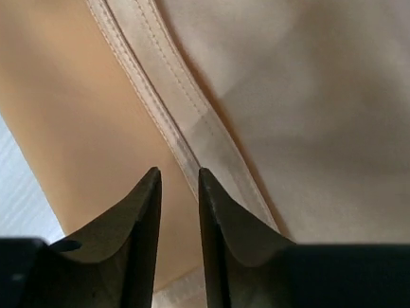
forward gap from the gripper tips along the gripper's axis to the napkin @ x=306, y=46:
2.2 centimetres
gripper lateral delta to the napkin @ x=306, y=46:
right: 4.5 centimetres
